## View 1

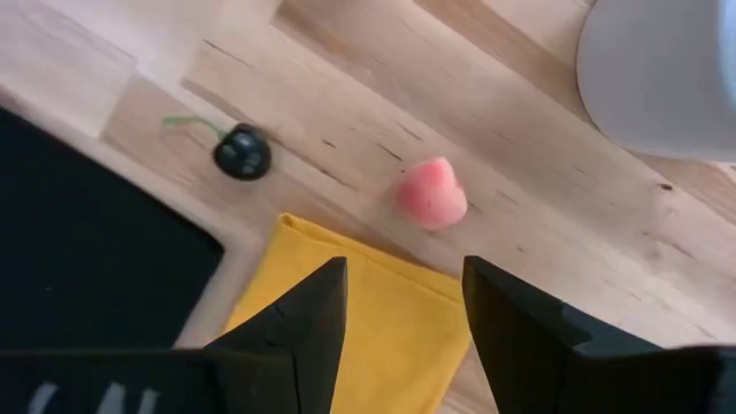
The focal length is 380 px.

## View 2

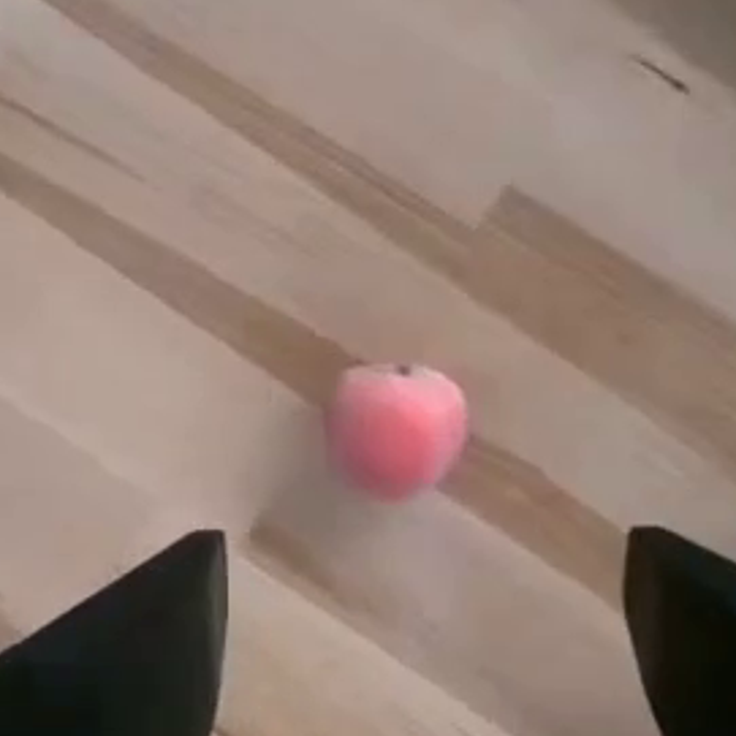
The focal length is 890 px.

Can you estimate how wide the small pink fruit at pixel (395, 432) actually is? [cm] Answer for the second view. roughly 3.2 cm
